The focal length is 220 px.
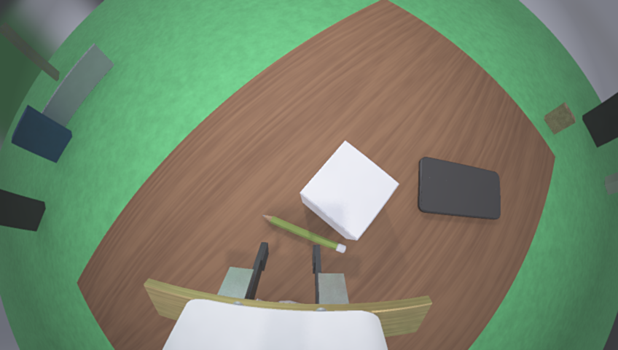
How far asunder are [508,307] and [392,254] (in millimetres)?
1231

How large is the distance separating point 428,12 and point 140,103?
81.53 inches

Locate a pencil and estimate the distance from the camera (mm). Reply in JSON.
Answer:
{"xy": [306, 233], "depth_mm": 232}

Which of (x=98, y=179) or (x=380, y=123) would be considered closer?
(x=380, y=123)

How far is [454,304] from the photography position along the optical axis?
210mm

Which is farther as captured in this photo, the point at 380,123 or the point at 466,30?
the point at 466,30

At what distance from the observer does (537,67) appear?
3.724ft

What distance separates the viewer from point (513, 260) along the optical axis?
8.61 inches

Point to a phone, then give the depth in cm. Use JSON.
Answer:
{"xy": [458, 189], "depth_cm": 24.0}

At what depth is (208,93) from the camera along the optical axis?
1008mm

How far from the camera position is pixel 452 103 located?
0.282 metres

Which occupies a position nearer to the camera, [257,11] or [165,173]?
[165,173]

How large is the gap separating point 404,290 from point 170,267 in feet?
0.936

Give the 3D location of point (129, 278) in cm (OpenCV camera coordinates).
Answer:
(-25.4, 14.7, 22.0)

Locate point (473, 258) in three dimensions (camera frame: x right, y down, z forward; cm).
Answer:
(21.6, 11.0, 22.5)

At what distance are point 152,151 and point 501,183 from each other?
128.2cm

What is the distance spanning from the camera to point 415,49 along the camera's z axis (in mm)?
310

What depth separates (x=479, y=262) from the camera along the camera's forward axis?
22.2cm

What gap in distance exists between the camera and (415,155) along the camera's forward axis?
0.856 feet

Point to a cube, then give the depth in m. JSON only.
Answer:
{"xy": [348, 192], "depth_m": 0.187}
